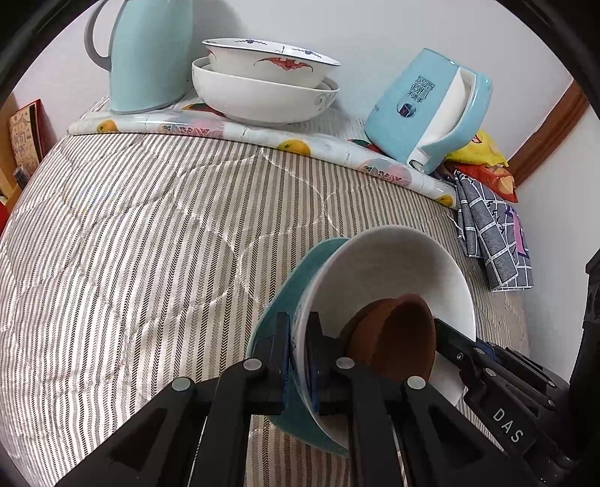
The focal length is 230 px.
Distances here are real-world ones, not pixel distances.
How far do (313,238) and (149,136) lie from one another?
23.3cm

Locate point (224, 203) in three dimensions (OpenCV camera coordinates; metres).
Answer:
(-0.065, -0.051, 0.198)

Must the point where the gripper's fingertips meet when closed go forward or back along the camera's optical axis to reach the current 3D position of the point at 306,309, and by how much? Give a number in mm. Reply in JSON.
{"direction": "back", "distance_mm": 38}

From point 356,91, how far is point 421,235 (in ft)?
1.222

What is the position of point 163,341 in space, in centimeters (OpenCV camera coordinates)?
(-9.3, 5.7, 13.5)

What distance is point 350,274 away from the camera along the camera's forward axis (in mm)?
128

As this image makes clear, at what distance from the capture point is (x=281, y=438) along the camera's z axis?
0.127 meters

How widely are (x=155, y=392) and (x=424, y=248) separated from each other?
20.1cm

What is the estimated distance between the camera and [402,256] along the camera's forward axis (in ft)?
0.434

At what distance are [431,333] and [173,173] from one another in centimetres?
25.7

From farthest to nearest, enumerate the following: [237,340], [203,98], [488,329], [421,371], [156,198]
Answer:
[488,329]
[203,98]
[156,198]
[237,340]
[421,371]

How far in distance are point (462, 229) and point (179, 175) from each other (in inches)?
15.27

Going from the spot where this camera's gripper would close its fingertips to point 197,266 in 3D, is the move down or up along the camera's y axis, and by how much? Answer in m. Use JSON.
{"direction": "up", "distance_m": 0.030}

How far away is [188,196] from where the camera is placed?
19.0 centimetres

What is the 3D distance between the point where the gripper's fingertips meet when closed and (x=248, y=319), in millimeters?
47

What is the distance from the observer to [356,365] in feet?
0.252

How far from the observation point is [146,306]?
141 mm

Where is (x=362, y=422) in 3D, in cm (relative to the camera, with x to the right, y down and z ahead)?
(1.8, 4.5, 5.1)

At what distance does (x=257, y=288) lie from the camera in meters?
0.174

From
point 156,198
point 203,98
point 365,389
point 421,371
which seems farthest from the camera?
point 203,98

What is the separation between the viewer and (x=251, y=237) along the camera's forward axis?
0.191 m

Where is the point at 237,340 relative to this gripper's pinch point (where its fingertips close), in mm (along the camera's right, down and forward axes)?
(-41, 22, 22)

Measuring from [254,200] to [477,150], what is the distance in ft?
1.455

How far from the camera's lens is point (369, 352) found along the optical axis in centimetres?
9.0

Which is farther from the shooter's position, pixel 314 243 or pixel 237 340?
pixel 314 243

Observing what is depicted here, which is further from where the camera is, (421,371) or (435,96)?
(435,96)

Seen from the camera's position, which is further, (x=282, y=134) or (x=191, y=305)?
(x=282, y=134)
